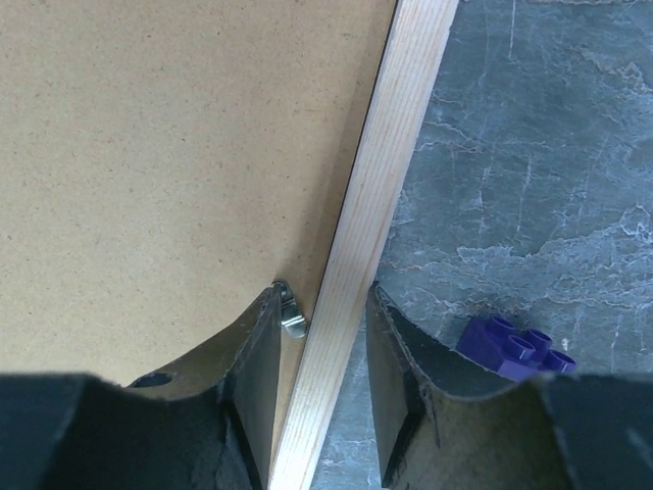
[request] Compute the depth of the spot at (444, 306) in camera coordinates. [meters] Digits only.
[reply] 0.167
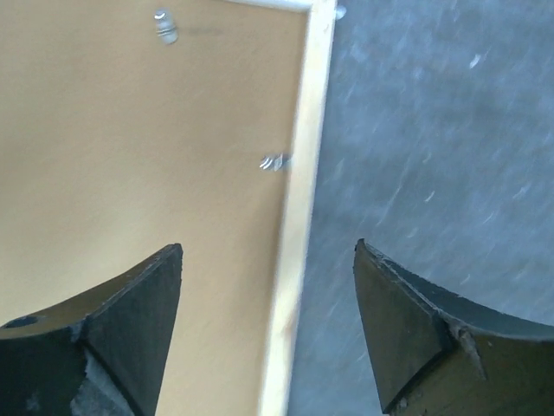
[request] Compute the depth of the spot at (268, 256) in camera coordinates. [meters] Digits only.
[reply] 0.237
